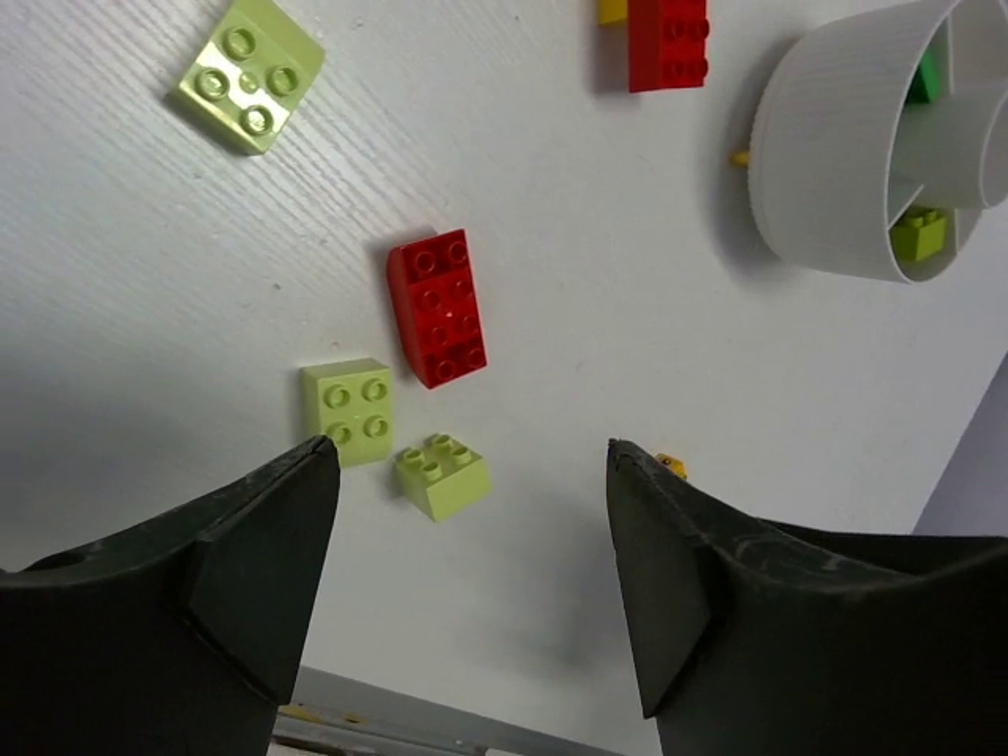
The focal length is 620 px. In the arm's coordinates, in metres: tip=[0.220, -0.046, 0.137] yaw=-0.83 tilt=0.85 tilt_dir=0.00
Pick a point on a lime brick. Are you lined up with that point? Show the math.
Lime brick: at (348, 394)
Going straight down, the gripper lands at: (286, 352)
Gap right in the image ≈ 0.016 m
Gap up in the image ≈ -0.016 m
Image right, in the arm's axes = (cos(yaw), sin(yaw)) = (cos(-0.83), sin(-0.83)) = (0.675, -0.738)
Image up, in the arm's axes = (-sin(yaw), cos(yaw)) = (0.738, 0.675)
Move = gap right · image right + gap up · image up = 0.016 · (0.675, -0.738) + (-0.016) · (0.738, 0.675) = (-0.001, -0.023) m
New position = tip + move = (0.220, -0.046) + (-0.001, -0.023) = (0.219, -0.069) m
Length of the move = √((-0.001)² + (-0.023)²) = 0.023 m
Lined up (within 0.02 m)? 0.023 ≥ 0.02, so no
